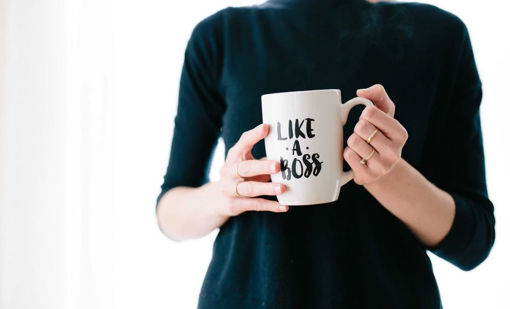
If I'm looking through this camera, how far away is point [436, 137]?
85.1 cm
Hey, which is nearer the camera, point [466, 214] or the white ceramic mug?
the white ceramic mug
Please determine how far apart point [436, 137] and the white ceramic mug at [307, 143] are.
27.2 cm
